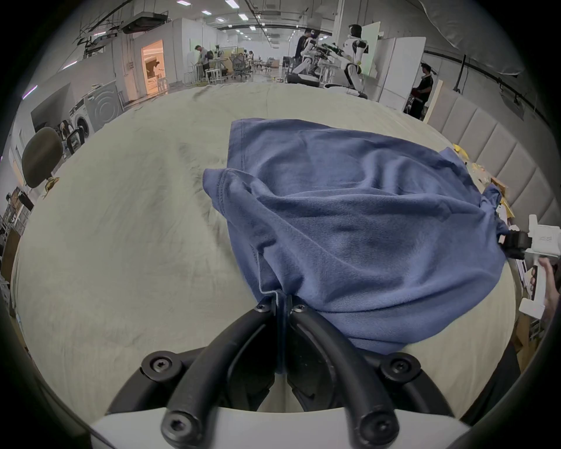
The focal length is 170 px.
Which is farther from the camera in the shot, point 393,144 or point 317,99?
point 317,99

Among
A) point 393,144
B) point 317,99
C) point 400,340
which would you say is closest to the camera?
point 400,340

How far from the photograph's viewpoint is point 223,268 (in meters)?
0.10

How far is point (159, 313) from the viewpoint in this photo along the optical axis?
0.08 meters

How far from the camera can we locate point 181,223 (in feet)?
0.39

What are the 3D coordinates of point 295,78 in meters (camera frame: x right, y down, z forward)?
(0.305, -3.077, 2.587)

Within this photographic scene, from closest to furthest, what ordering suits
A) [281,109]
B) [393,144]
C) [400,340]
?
[400,340] < [393,144] < [281,109]

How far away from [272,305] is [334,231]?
0.07 m

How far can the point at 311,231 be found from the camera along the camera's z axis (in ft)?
0.38

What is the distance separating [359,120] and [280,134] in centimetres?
26.9

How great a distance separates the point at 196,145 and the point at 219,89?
50.2cm

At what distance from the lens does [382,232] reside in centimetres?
11.2

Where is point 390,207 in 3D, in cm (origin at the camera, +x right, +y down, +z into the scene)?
(9.4, -1.5, 12.2)

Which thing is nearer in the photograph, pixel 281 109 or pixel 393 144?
pixel 393 144

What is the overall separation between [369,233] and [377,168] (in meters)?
0.11

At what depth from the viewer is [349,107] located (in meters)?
0.41

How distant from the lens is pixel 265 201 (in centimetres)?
12.6

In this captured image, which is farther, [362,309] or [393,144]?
[393,144]

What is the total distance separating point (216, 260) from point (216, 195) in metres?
0.05

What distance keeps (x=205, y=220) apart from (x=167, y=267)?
1.79 inches

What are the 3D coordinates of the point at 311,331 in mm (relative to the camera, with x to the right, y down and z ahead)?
(14, 50, 66)

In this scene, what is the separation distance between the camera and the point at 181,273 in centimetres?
9.5

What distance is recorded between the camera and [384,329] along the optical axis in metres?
0.08
